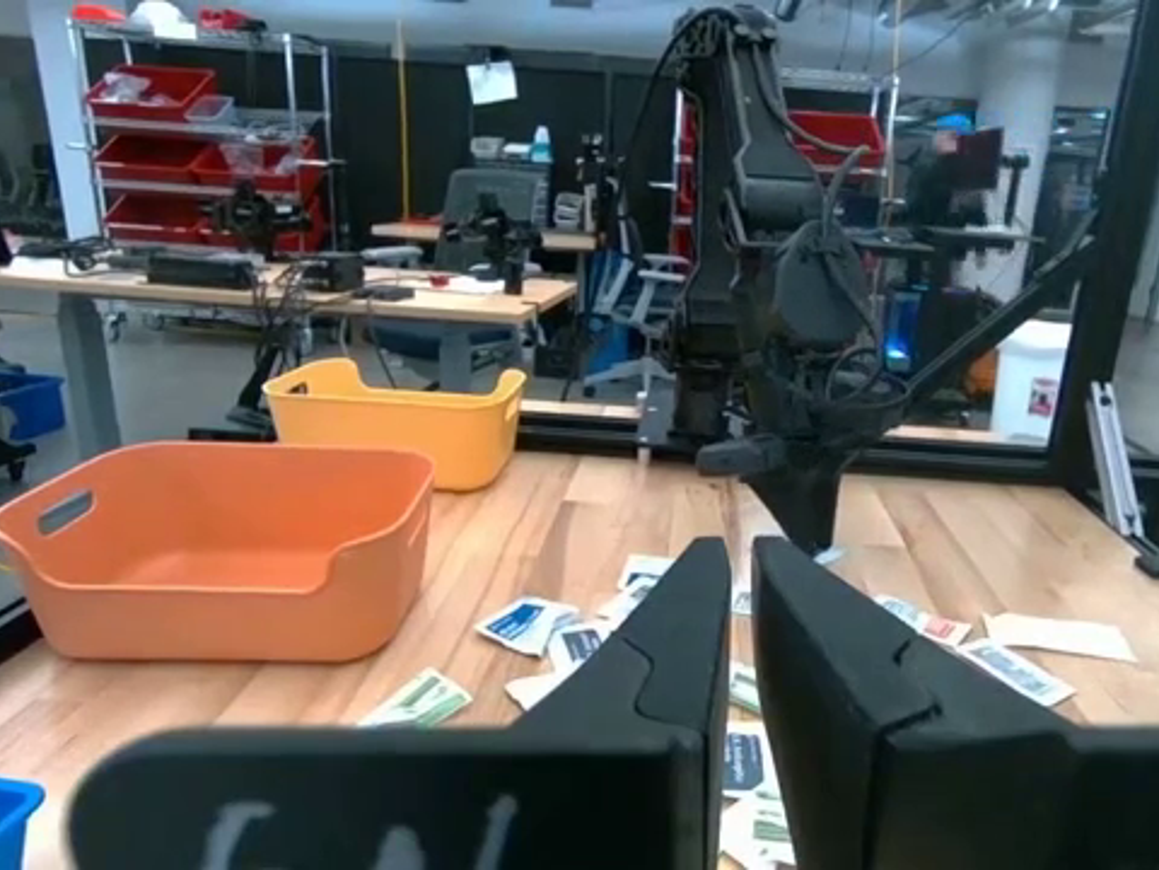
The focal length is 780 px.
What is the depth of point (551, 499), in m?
0.655
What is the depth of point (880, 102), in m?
4.454
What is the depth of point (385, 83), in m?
4.497
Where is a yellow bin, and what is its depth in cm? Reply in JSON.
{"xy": [336, 412], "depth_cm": 62.6}
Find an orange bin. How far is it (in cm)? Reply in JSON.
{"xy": [201, 552], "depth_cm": 50.9}
